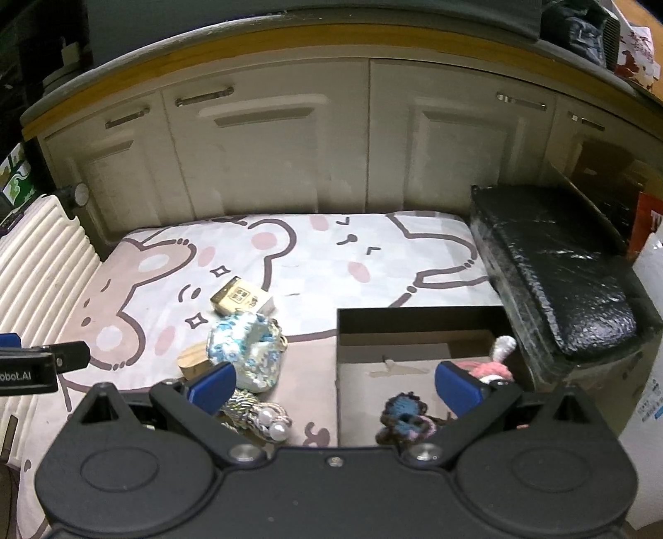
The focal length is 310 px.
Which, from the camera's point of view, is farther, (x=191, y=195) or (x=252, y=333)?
(x=191, y=195)

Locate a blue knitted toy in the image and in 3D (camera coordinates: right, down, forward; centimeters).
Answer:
[404,413], at (6.1, 11.6, 26.3)

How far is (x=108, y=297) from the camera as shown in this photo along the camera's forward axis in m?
0.446

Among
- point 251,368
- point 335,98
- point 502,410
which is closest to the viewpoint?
point 502,410

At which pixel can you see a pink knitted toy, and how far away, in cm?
(493, 365), 29.1 cm

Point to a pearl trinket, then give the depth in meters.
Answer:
[265,417], 0.272 meters

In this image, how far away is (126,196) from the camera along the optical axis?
1.754 feet

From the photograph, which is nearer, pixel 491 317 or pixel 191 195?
pixel 491 317

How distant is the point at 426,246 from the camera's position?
1.659ft

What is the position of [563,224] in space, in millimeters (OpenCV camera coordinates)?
(381, -106, 411)

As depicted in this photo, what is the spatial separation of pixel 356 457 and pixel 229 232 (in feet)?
1.785

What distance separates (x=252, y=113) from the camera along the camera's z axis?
441 millimetres

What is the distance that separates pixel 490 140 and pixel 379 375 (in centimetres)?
44.8

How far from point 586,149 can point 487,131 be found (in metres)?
0.254

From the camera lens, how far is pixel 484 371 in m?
0.288

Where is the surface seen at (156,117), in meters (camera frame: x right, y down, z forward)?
(-0.328, -0.306, 0.422)

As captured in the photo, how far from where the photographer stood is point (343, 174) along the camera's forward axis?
53.2 centimetres

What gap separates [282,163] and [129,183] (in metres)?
0.340

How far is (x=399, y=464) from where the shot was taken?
53 mm

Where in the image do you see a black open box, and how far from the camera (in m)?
(419,319), 0.343 m

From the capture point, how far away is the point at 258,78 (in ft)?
1.295
